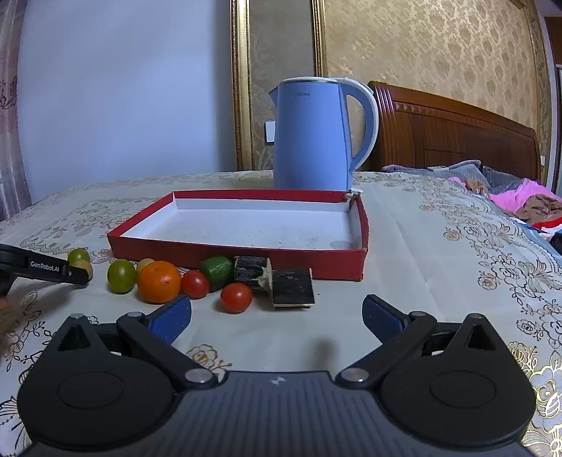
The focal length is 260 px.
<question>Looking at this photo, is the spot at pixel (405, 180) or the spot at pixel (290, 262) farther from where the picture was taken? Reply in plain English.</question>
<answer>The farther one is the spot at pixel (405, 180).</answer>
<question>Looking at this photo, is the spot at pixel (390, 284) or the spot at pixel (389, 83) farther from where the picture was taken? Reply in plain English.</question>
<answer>The farther one is the spot at pixel (389, 83).</answer>
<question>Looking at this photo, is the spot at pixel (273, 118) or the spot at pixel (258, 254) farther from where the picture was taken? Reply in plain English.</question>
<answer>The farther one is the spot at pixel (273, 118).</answer>
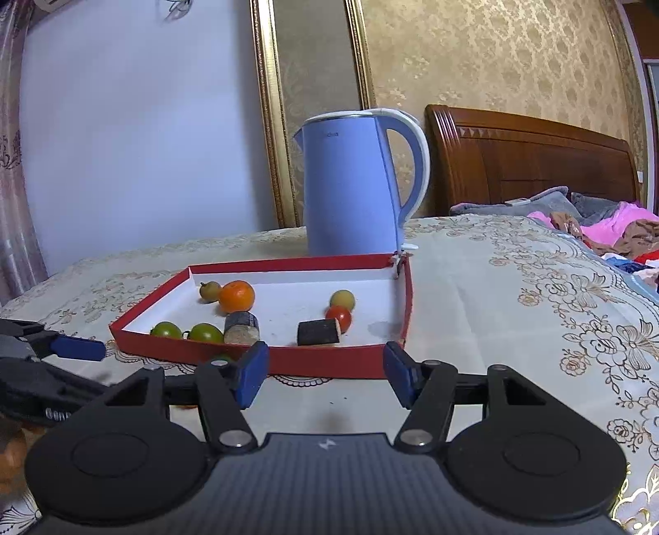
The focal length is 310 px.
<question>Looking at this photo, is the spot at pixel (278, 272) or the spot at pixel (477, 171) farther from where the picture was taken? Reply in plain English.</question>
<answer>The farther one is the spot at pixel (477, 171).</answer>
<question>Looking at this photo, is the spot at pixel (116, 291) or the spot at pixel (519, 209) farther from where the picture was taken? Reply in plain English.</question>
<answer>The farther one is the spot at pixel (519, 209).</answer>
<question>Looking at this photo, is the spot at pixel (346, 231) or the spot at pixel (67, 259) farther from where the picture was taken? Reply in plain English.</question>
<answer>The farther one is the spot at pixel (67, 259).</answer>
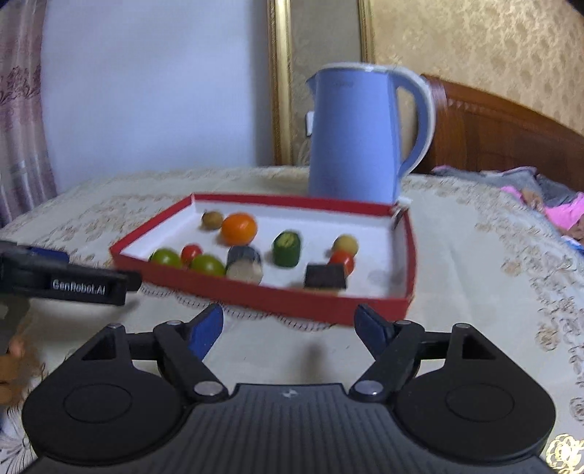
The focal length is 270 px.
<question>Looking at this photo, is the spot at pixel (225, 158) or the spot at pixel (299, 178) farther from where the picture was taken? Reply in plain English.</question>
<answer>The farther one is the spot at pixel (225, 158).</answer>
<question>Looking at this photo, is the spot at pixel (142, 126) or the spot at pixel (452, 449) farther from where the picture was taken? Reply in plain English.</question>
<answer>The farther one is the spot at pixel (142, 126).</answer>
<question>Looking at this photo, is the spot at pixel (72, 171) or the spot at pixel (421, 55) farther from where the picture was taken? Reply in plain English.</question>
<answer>The farther one is the spot at pixel (72, 171).</answer>
